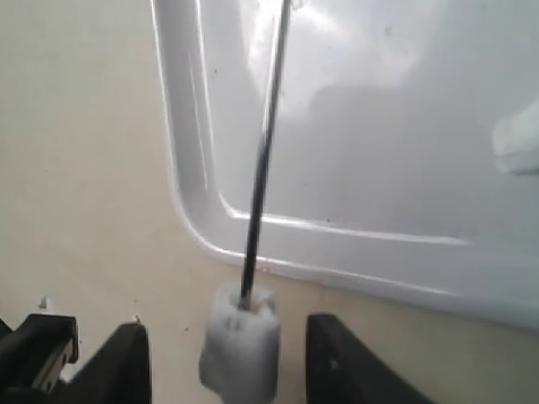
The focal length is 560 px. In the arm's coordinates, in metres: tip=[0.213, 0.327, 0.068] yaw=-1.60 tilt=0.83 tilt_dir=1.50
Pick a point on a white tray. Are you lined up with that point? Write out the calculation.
White tray: pixel (390, 203)
Where the gripper would land if it went straight down: (405, 274)
Gap right in the picture ≈ -0.012 m
Gap up in the picture ≈ 0.019 m
Picture right, in the arm's axes = (cos(yaw), sin(yaw)) = (cos(-1.60), sin(-1.60)) = (-0.029, -1.000)
Picture up, in the arm's axes = (-sin(yaw), cos(yaw)) = (1.000, -0.029)
Move = gap right * picture right + gap up * picture up = -0.012 * (-0.029, -1.000) + 0.019 * (1.000, -0.029) = (0.019, 0.011) m
Goal = tip + move = (0.213, 0.327) + (0.019, 0.011) = (0.232, 0.338) m
Distance to move = sqrt(0.019^2 + 0.011^2) = 0.022 m
Lined up (within 0.02 m)? 0.022 >= 0.02, so no
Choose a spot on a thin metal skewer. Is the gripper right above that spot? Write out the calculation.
Thin metal skewer: pixel (280, 39)
Where the gripper would land if it went straight down: (405, 274)
Gap right in the picture ≈ -0.061 m
Gap up in the picture ≈ 0.065 m
Picture right, in the arm's axes = (cos(yaw), sin(yaw)) = (cos(-1.60), sin(-1.60)) = (-0.029, -1.000)
Picture up, in the arm's axes = (-sin(yaw), cos(yaw)) = (1.000, -0.029)
Move = gap right * picture right + gap up * picture up = -0.061 * (-0.029, -1.000) + 0.065 * (1.000, -0.029) = (0.067, 0.059) m
Goal = tip + move = (0.213, 0.327) + (0.067, 0.059) = (0.280, 0.386) m
Distance to move = sqrt(0.067^2 + 0.059^2) = 0.089 m
Lined up (within 0.02 m)? 0.089 >= 0.02, so no
